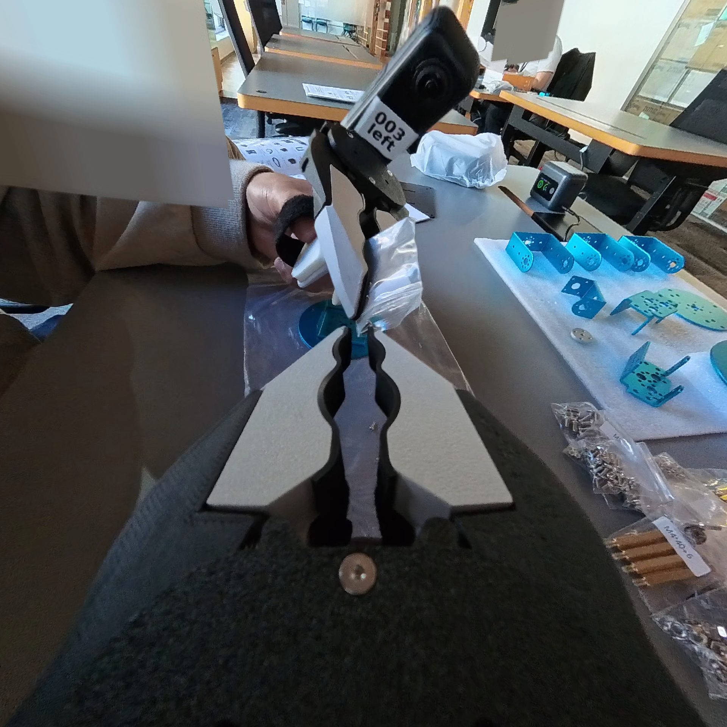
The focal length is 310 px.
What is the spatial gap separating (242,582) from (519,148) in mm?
4365

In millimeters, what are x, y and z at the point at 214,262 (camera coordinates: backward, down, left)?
(-318, -105, 155)

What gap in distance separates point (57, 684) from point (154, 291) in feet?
1.017

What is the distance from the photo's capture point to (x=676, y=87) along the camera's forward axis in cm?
342.1

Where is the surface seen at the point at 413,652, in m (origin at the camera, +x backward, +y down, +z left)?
(-0.042, 0.039, -0.007)

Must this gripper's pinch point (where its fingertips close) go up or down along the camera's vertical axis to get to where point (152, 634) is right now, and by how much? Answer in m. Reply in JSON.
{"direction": "down", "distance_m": 0.054}

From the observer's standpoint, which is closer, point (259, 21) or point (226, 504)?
point (226, 504)

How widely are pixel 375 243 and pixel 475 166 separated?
52.3cm

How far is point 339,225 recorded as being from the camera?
166mm

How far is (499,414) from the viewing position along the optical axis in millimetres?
241

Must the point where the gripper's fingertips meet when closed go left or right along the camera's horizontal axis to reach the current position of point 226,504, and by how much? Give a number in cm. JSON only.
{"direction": "left", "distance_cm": 2.8}

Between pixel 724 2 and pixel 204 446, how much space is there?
5.870 metres

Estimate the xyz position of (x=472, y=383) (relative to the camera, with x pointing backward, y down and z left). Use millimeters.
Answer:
(-258, 17, -92)

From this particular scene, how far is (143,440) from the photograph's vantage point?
193 mm

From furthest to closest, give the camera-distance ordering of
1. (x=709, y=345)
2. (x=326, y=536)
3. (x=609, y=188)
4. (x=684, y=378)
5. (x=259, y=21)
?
(x=259, y=21)
(x=609, y=188)
(x=709, y=345)
(x=684, y=378)
(x=326, y=536)

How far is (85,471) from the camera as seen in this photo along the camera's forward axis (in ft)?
0.580

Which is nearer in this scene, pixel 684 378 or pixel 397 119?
pixel 397 119

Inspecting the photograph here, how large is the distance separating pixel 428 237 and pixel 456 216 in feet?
0.333

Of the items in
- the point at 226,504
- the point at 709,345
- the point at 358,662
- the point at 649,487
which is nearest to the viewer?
the point at 358,662

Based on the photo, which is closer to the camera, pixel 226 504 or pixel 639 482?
pixel 226 504

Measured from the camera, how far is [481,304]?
335mm

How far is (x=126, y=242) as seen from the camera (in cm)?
27.7

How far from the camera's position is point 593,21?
3881mm

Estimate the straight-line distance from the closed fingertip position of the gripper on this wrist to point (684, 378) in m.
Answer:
0.333

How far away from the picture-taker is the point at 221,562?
0.051 meters

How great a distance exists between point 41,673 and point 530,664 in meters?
0.195

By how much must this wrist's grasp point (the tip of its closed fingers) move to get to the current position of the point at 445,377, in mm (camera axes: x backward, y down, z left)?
(-105, 27, -70)
